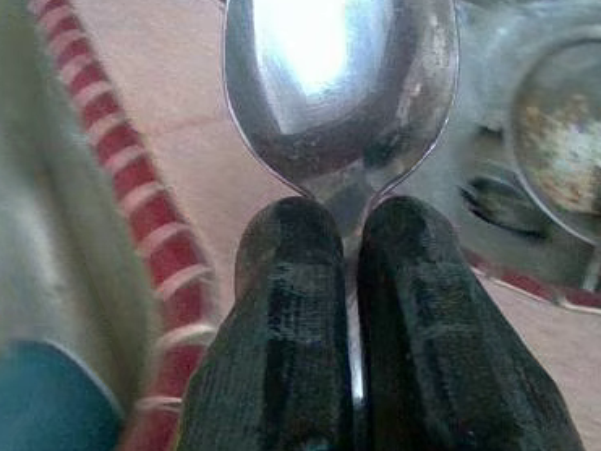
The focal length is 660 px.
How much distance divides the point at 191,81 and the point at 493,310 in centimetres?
21.0

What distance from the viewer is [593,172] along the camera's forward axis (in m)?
0.49

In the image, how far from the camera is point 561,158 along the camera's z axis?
49.5 centimetres

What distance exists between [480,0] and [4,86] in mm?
360

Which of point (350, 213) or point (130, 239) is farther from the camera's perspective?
point (130, 239)

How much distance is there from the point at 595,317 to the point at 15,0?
287 mm

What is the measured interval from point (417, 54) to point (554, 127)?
42.9cm

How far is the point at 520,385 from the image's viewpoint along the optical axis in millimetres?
64

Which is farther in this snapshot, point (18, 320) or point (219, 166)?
point (18, 320)

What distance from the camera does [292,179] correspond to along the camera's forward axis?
11.8 centimetres

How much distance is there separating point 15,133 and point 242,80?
0.949 ft

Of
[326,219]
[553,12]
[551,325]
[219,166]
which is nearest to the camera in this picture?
[326,219]

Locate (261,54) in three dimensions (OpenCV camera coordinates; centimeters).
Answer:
(-0.7, -3.1, 11.7)

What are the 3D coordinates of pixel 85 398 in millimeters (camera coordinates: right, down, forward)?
(-83, 66, 252)

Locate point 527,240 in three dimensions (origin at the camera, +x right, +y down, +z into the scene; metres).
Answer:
(0.154, 0.010, 0.446)

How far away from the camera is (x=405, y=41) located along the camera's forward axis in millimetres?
111

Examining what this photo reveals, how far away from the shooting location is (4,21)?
1.047ft

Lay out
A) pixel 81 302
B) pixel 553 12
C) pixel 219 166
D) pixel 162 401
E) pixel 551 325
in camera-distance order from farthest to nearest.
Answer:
pixel 553 12 → pixel 81 302 → pixel 219 166 → pixel 551 325 → pixel 162 401

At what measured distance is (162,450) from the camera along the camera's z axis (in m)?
0.16

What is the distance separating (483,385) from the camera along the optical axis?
0.06 meters

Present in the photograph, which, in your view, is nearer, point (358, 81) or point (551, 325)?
point (358, 81)

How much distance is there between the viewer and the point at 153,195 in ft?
0.71

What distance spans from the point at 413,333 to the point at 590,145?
486 mm
